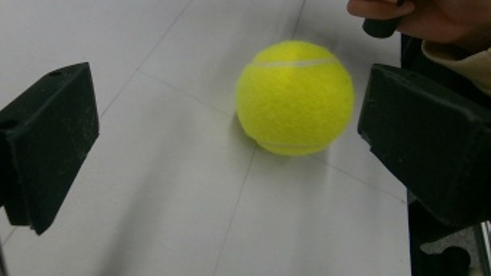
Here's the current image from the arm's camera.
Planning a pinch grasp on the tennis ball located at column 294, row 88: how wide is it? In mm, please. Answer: 62 mm
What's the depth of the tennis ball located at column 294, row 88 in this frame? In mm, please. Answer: 155 mm
